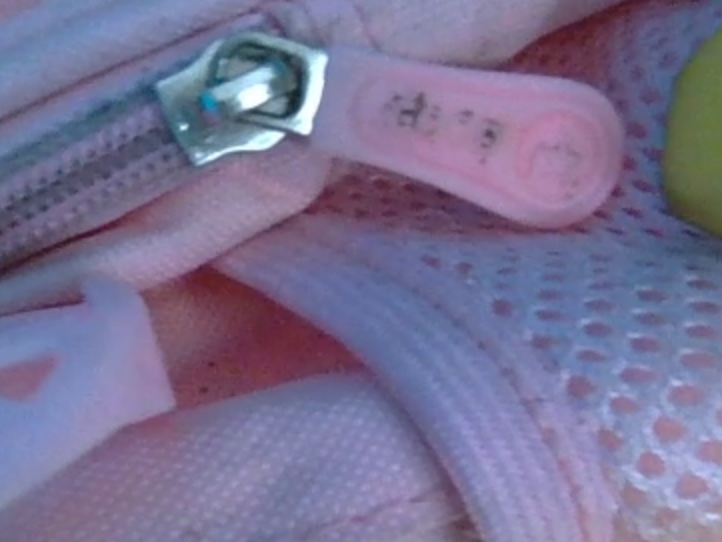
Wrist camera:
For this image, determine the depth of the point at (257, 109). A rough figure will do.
7cm.
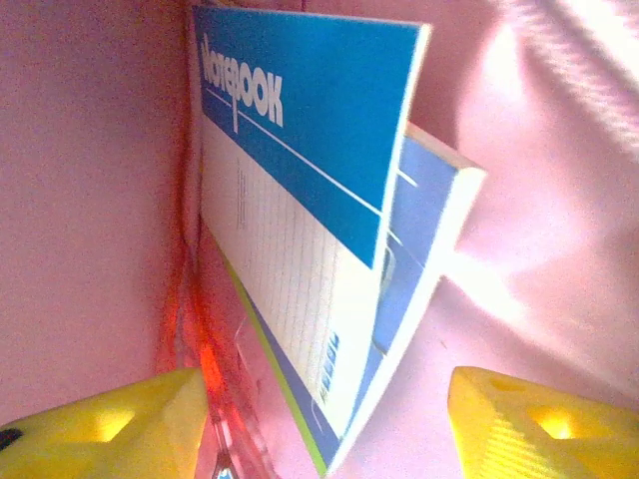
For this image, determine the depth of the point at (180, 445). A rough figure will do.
8cm.
